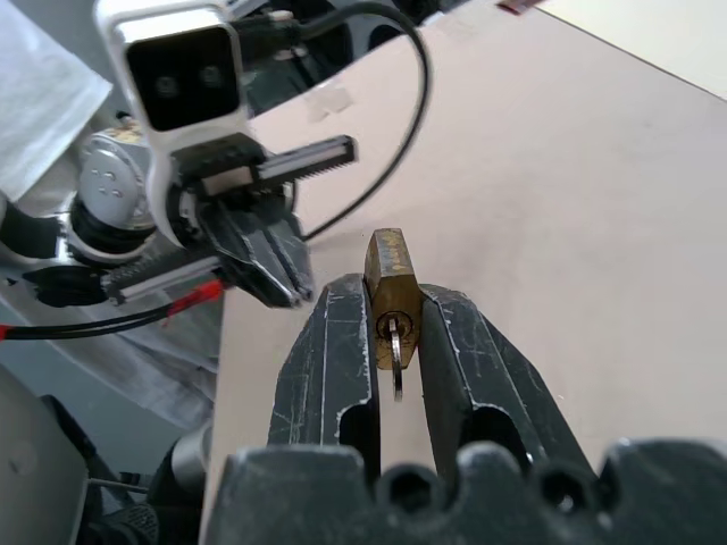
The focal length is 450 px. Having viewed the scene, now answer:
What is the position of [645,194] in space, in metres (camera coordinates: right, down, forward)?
(0.174, -0.047, 0.269)

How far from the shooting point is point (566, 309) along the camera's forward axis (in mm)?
241

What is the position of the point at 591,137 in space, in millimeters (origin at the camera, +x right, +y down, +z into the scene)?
(168, -97, 321)

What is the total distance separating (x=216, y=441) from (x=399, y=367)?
0.24 metres

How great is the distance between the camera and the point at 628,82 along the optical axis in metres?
0.34

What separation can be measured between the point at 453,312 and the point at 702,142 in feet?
0.97

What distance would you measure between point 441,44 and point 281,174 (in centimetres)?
42.4

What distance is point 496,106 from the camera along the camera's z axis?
1.303 ft

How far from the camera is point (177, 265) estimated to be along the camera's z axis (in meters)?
0.18

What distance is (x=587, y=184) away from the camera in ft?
0.96

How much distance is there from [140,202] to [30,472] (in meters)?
0.17

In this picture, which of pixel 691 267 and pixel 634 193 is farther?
pixel 634 193

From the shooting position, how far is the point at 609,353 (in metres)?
0.22

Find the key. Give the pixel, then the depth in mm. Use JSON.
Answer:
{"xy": [392, 352], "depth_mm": 92}

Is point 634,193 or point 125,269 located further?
point 634,193

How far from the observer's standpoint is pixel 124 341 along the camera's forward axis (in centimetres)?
78.1

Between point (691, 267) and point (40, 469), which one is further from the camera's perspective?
point (40, 469)

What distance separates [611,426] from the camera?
0.643 ft
